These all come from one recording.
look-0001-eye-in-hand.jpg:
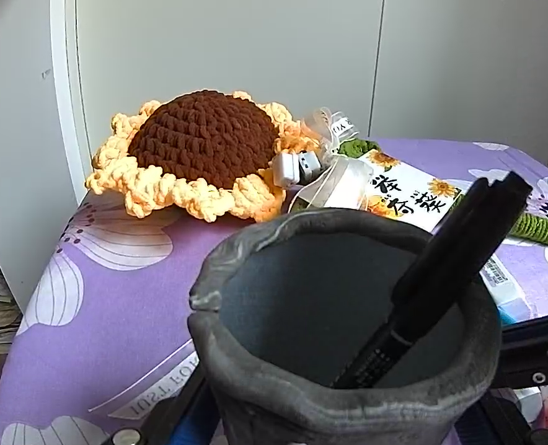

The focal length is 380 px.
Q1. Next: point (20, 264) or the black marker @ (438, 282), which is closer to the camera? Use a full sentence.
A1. Of point (20, 264) and the black marker @ (438, 282), nearest the camera position is the black marker @ (438, 282).

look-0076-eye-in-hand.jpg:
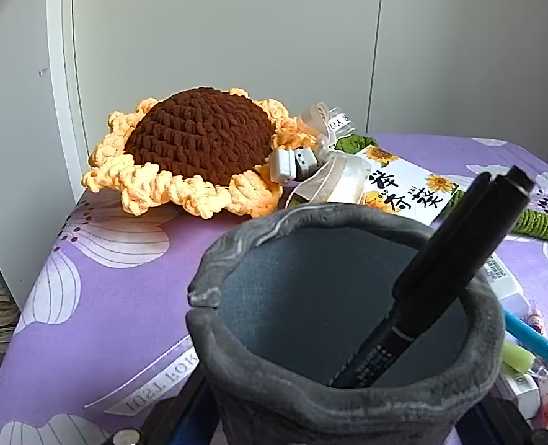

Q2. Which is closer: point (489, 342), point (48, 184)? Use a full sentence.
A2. Weighing point (489, 342) against point (48, 184) for camera distance, the nearer is point (489, 342).

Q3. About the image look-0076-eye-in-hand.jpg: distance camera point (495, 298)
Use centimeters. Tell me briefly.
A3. The depth of point (495, 298) is 7.7 cm.

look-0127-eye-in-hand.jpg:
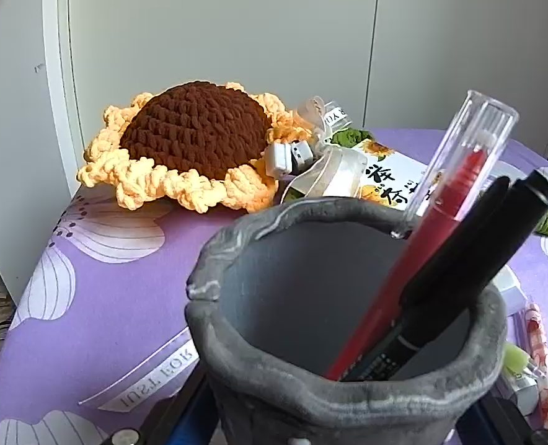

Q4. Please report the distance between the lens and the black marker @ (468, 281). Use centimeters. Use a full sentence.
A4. Measured from the camera, the black marker @ (468, 281) is 7.1 cm away.

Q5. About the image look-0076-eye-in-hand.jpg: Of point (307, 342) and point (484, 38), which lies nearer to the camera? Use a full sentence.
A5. Between point (307, 342) and point (484, 38), the one more in the foreground is point (307, 342).

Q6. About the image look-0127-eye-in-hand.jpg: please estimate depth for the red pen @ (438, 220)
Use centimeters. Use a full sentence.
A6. Along the camera's viewing axis, the red pen @ (438, 220) is 8.4 cm out.

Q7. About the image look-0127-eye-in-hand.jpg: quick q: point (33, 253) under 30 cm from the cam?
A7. no

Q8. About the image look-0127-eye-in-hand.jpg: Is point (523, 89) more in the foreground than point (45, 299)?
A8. no

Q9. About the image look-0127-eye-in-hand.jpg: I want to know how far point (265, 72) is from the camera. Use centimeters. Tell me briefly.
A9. The depth of point (265, 72) is 62.1 cm.

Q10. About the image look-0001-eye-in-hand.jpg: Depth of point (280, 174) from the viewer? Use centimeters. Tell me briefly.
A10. The z-distance from the camera to point (280, 174) is 27.7 cm.

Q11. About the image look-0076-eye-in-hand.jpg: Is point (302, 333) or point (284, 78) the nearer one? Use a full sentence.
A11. When point (302, 333) and point (284, 78) are compared by distance to the camera, the closer is point (302, 333).

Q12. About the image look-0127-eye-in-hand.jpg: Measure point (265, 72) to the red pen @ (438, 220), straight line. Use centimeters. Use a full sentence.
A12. Going straight from point (265, 72) to the red pen @ (438, 220) covers 59.8 cm.

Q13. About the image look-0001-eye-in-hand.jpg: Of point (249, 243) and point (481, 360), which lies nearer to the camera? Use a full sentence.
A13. Between point (249, 243) and point (481, 360), the one more in the foreground is point (481, 360).

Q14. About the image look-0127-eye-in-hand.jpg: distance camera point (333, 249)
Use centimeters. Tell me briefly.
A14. The image puts point (333, 249) at a depth of 11.0 cm.

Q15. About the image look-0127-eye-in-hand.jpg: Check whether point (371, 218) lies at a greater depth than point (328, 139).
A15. no

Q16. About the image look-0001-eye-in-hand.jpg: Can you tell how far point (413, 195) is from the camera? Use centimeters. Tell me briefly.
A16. Point (413, 195) lies at roughly 28.1 cm from the camera.

